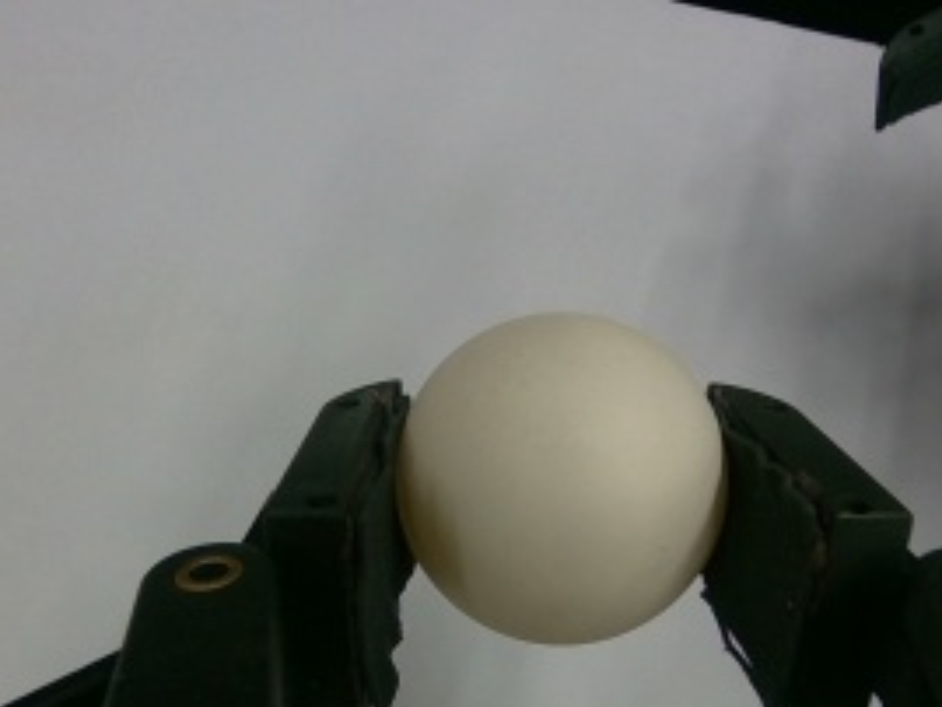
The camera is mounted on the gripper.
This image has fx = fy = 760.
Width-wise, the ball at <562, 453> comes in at 35 mm.
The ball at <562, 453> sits 72 mm from the camera.
